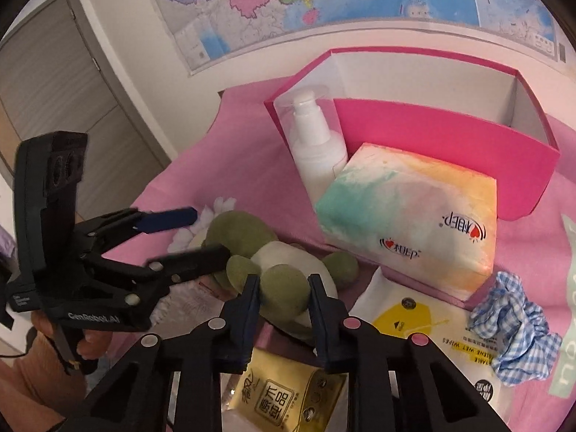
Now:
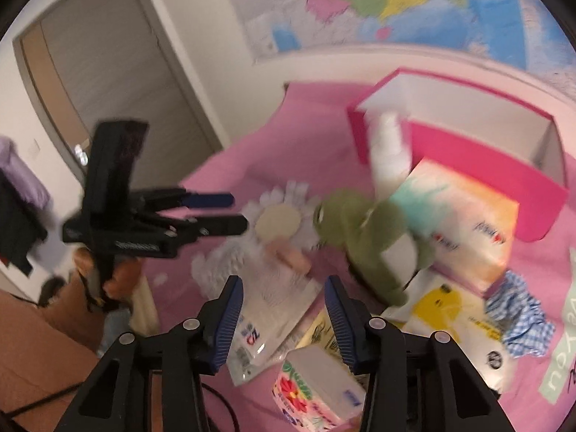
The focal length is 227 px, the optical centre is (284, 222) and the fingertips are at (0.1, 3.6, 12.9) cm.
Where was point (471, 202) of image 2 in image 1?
[431, 189]
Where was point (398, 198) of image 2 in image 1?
[330, 199]
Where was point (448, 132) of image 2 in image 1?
[389, 104]
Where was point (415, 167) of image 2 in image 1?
[353, 156]
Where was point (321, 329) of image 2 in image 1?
[250, 383]
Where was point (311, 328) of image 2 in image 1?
[241, 383]
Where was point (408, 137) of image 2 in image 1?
[337, 119]
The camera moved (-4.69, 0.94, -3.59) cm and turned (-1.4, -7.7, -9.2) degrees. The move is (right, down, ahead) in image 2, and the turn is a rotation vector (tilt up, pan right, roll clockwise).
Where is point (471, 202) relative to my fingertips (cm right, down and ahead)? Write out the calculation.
Match in image 1: (431, 189)
Lens distortion: too large to triangulate
Depth ~ 14.6 cm
Right of the camera ~ 16.1 cm
Down from the camera ~ -1.8 cm
From the fingertips = (right, down, depth) - fingertips = (16.1, -1.8, 14.6) - (0.1, 3.6, 12.9) = (16.0, -5.4, 1.7) cm
Between the fingers? no
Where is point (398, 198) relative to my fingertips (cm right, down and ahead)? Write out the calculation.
Match in image 1: (330, 199)
Lens distortion: too large to triangulate
Depth ~ 18.1 cm
Right of the camera ~ 10.0 cm
Down from the camera ~ -2.1 cm
From the fingertips = (right, down, depth) - fingertips = (10.0, -2.1, 18.1) - (0.1, 3.6, 12.9) = (9.9, -5.7, 5.2) cm
Between the fingers? no
